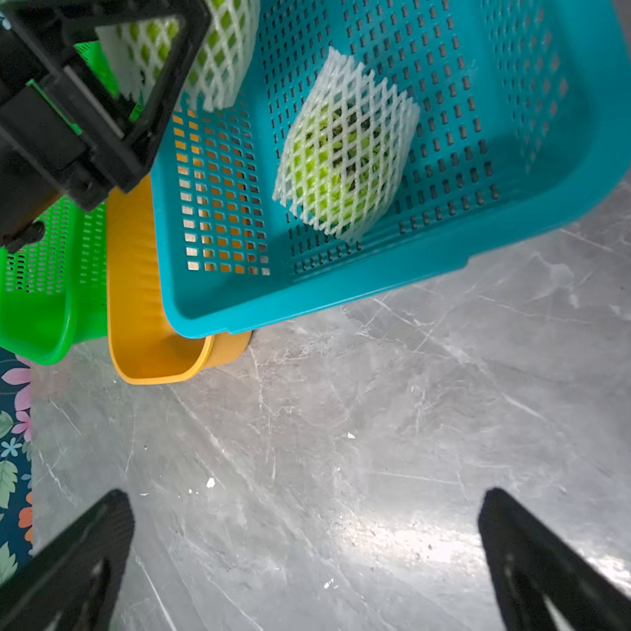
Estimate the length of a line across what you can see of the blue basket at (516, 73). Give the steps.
Real size ≈ 25.3 cm
Edges: (154, 195), (628, 56)
Size in pixels = √((628 − 154)² + (195 − 56)²) = 494 px
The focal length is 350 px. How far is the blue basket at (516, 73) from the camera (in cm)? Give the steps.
Distance from the camera = focal length × real size / size in pixels = 350 × 25.3 / 494 = 17.9 cm
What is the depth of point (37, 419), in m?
0.640
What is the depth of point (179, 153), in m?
0.269
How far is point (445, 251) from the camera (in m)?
0.147
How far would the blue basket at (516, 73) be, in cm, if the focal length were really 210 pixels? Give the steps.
Distance from the camera = focal length × real size / size in pixels = 210 × 25.3 / 494 = 10.8 cm
